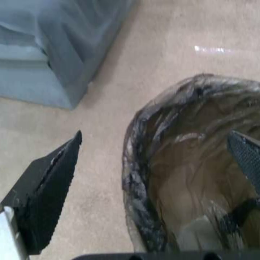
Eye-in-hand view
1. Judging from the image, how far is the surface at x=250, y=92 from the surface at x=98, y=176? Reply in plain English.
The segment joining the surface at x=250, y=92 and the surface at x=98, y=176 has a length of 17.1 inches.
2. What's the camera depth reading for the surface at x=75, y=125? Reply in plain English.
The distance from the camera to the surface at x=75, y=125 is 26.6 inches.
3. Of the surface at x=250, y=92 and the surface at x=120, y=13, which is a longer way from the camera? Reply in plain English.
Comparing how far the surface at x=250, y=92 and the surface at x=120, y=13 are from the camera, the farther is the surface at x=120, y=13.
